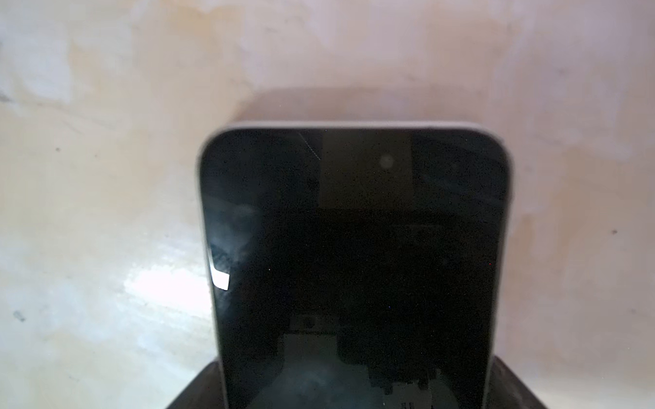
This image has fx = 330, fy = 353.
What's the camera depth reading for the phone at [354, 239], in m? 0.08
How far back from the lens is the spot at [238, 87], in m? 0.08
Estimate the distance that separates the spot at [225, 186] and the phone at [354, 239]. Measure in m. 0.03
